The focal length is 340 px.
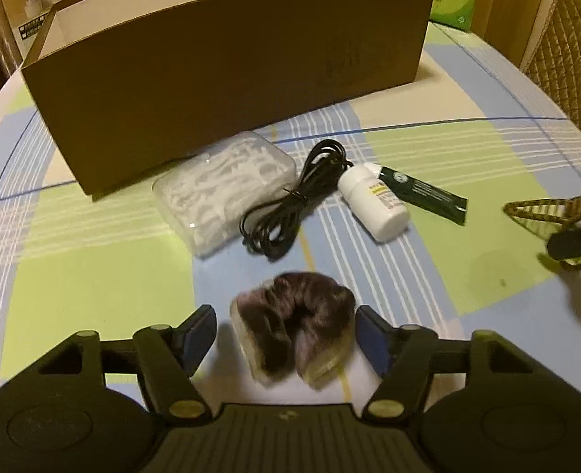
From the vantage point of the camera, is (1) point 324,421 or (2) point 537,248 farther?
(2) point 537,248

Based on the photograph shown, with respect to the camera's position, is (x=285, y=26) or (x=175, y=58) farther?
(x=285, y=26)

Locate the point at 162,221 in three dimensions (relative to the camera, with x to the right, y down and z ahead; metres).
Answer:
(-0.087, -0.010, 0.218)

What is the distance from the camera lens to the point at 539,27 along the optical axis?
0.59m

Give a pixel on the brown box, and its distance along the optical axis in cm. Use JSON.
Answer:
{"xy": [225, 71], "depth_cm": 21.2}

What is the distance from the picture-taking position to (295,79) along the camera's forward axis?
9.78 inches

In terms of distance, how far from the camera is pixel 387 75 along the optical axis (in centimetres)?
29.3

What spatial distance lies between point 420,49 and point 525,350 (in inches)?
11.16

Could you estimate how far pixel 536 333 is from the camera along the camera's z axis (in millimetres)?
164

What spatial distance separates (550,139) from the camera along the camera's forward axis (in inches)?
10.86

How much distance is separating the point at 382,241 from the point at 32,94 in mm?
235

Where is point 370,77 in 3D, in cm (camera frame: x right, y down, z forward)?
(7.4, -14.7, 28.5)

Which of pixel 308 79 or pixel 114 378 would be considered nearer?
pixel 114 378

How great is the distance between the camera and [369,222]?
7.71 inches

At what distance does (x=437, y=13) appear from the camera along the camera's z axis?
1.374ft

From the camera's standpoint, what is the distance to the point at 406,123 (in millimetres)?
278

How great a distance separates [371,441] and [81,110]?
22.5 centimetres

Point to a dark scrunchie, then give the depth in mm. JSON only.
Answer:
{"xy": [298, 326], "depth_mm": 140}

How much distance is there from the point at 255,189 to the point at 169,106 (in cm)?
8.6
